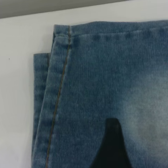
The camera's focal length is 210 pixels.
the leg hems at pixel (62,30) depth value = 24.9 centimeters
point (20,82) distance from lens = 23.6 centimeters
point (112,80)/point (36,16) closer to camera = point (112,80)
estimated 3D distance, the leg hems at pixel (62,30) to point (36,16) = 4.1 centimeters
